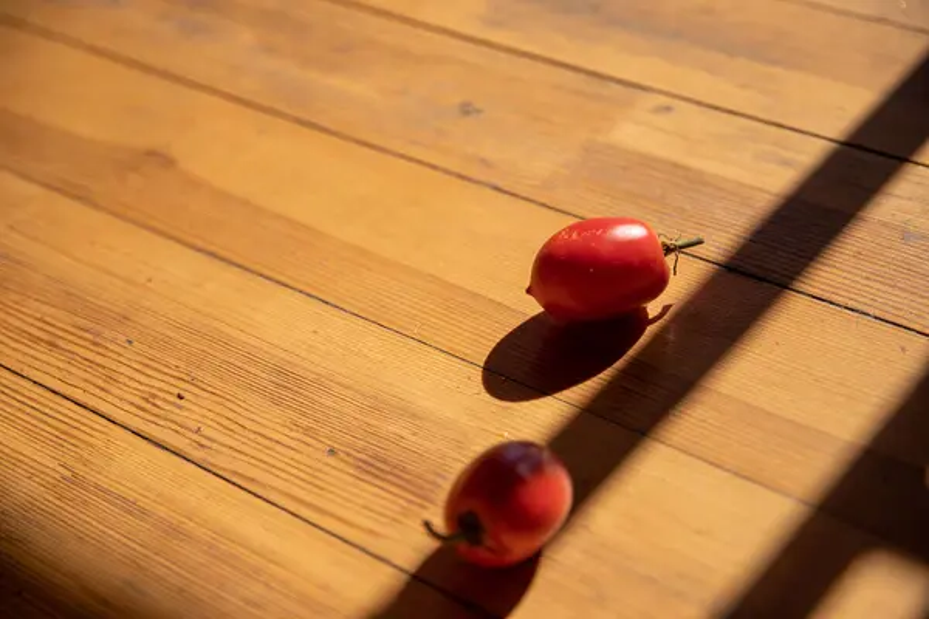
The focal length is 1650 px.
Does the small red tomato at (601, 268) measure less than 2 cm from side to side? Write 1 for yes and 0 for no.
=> 0
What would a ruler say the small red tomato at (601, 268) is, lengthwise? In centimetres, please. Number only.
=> 6.2
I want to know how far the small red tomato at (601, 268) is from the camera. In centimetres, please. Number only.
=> 56.1
